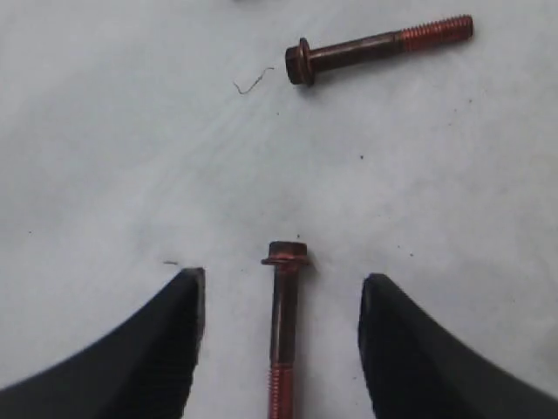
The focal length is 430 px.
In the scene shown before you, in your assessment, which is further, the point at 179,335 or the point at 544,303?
the point at 544,303

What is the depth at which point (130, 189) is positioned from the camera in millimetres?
203

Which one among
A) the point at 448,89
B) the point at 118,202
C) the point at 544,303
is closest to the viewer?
the point at 544,303

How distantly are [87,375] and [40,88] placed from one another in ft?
0.72

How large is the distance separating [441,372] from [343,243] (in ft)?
0.31

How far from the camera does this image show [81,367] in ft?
0.23

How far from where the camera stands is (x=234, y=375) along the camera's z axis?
0.17 meters

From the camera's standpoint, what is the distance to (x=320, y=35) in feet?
0.59

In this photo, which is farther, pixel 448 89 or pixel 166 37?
pixel 166 37

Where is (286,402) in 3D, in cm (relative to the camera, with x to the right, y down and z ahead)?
(0.2, 7.7, 15.7)

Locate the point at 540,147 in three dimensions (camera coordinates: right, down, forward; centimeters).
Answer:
(8.6, -1.5, 14.3)

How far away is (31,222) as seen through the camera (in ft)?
0.73

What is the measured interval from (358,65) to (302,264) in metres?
0.08

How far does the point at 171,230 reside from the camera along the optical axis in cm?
19.1

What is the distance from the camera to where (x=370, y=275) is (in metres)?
0.11

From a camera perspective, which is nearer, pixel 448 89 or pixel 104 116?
pixel 448 89

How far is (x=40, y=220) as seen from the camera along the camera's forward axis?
0.726 feet

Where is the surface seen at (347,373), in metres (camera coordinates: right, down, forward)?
(0.023, 0.065, 0.153)

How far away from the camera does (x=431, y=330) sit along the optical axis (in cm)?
8.2

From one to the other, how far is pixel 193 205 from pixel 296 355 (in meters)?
0.08

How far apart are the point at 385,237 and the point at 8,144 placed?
0.697 feet

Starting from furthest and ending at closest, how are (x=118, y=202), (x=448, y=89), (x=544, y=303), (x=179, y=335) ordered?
(x=118, y=202) → (x=448, y=89) → (x=544, y=303) → (x=179, y=335)

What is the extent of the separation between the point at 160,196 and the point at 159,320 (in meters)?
0.12
